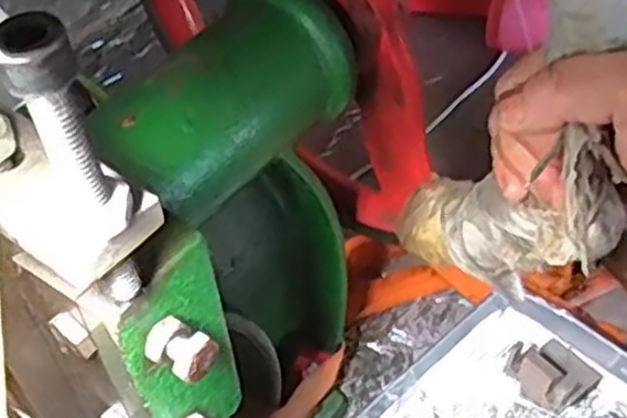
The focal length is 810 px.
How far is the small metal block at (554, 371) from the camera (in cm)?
48.8
